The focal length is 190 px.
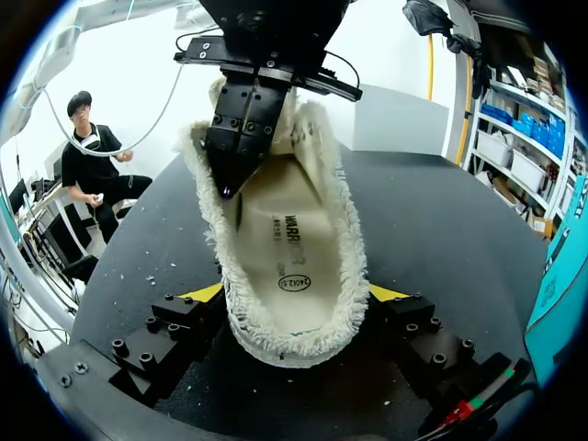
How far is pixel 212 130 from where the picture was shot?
112 millimetres

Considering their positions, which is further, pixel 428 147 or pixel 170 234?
pixel 428 147

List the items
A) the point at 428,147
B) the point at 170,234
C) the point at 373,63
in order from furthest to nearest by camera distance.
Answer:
1. the point at 373,63
2. the point at 428,147
3. the point at 170,234

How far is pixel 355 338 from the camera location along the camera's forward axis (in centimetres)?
9.2

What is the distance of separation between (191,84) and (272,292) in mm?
1575

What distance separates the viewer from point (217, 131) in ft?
0.37

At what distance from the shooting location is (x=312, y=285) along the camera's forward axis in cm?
10.2

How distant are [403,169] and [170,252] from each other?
35.7cm

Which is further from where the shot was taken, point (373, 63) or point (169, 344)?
point (373, 63)

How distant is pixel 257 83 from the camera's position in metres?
0.10

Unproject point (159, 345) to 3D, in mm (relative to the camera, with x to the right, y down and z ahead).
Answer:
(-49, 46, 46)

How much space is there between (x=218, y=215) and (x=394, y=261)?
13.3 cm

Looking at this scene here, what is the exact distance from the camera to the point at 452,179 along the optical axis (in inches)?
10.86

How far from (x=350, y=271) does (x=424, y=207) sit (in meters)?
0.18

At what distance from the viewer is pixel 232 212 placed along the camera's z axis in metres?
0.13

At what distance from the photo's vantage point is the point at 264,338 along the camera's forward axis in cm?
6.3

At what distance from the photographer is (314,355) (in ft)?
0.20

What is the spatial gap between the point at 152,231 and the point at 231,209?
0.12 meters

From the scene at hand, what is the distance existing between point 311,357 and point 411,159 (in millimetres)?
412

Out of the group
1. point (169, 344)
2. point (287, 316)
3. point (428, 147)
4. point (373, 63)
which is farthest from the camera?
point (373, 63)

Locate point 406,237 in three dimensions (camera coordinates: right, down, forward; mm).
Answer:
(105, 18, 160)

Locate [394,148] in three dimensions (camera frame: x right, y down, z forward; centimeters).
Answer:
(22.2, -15.6, 37.2)

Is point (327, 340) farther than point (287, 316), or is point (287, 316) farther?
point (287, 316)
